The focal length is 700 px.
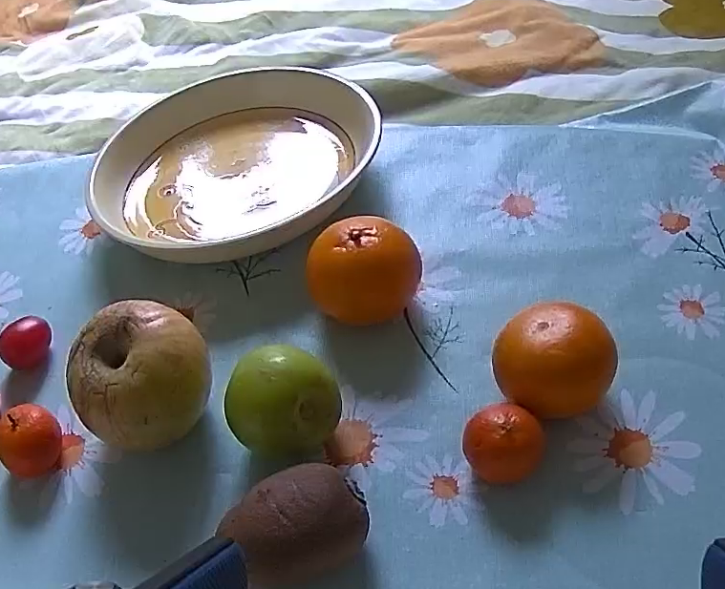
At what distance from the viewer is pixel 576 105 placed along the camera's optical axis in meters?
0.82

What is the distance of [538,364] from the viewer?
0.31 metres

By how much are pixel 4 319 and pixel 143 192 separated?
0.426ft

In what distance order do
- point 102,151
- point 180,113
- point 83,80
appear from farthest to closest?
1. point 83,80
2. point 180,113
3. point 102,151

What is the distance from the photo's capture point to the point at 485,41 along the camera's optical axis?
942mm

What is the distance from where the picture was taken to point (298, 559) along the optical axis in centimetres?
27.3

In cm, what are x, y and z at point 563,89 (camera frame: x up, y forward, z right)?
(26.2, 84.5, 24.3)

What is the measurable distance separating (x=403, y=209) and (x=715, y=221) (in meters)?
0.20

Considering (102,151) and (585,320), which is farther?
(102,151)

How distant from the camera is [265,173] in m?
0.48

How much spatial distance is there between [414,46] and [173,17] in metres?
0.44

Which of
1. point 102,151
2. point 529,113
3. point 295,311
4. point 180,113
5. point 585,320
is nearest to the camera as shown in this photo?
point 585,320

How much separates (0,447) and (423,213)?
284 millimetres

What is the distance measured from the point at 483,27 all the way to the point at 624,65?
21.3cm

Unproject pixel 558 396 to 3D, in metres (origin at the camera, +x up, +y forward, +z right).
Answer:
(-0.045, 0.307, 0.087)

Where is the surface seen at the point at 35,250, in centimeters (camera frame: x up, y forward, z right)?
(3.6, 47.4, -23.5)

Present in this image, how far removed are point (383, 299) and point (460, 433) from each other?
0.08 metres

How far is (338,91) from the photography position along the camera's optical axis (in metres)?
0.50

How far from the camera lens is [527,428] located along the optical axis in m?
0.30

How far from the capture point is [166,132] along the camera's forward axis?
1.702 feet

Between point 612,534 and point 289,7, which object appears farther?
point 289,7

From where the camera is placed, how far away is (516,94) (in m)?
0.85

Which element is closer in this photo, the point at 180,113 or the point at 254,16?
the point at 180,113
